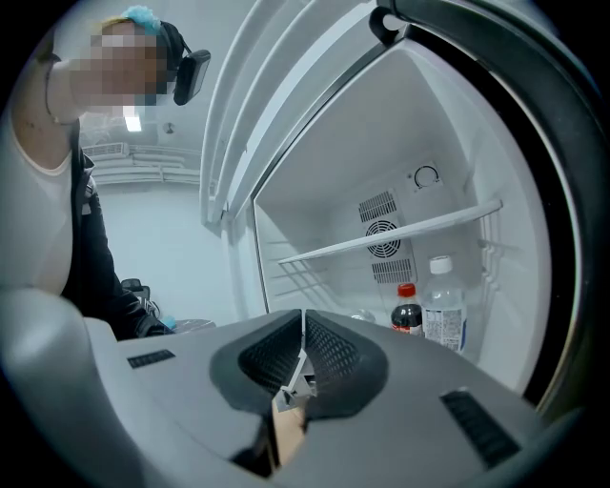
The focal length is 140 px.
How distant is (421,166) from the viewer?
21.2 centimetres

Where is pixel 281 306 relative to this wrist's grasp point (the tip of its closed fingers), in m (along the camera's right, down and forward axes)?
(-0.048, 0.096, 0.200)

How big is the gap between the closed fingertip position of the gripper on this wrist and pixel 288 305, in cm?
23.4

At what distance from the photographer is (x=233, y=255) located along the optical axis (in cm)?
202.3

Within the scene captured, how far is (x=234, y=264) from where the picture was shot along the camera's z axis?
200.6 centimetres

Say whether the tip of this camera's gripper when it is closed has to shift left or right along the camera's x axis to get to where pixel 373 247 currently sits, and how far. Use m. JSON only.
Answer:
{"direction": "right", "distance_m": 0.156}

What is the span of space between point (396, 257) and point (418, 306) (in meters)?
0.11

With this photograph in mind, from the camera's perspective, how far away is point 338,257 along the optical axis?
40.1 centimetres

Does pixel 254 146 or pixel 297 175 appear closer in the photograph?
pixel 297 175

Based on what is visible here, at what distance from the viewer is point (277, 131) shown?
932 millimetres

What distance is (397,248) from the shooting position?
26.1 centimetres

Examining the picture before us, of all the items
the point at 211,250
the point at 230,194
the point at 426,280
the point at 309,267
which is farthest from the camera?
the point at 211,250

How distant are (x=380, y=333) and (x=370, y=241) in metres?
0.10

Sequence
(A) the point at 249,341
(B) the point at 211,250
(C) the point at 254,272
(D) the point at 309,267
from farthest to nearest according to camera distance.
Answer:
(B) the point at 211,250 > (C) the point at 254,272 > (D) the point at 309,267 > (A) the point at 249,341

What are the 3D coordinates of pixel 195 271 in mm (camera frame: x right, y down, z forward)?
(-1690, 469, 1870)

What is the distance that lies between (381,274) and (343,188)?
22.1 cm

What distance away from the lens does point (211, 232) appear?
7.166 feet

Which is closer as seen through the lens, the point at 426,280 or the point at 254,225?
the point at 426,280

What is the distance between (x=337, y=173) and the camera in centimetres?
26.4

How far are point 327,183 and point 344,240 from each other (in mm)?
160

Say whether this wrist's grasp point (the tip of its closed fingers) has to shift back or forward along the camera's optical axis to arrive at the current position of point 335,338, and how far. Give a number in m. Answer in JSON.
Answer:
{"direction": "back", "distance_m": 0.041}

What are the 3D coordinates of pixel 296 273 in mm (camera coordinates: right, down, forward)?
(-22, 80, 350)

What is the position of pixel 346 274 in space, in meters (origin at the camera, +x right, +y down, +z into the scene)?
(0.111, 0.094, 0.381)

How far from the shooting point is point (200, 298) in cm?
179.7

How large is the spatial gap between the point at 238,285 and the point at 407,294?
218.0 cm

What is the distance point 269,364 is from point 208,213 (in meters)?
2.42

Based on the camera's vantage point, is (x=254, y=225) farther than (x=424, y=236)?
Yes
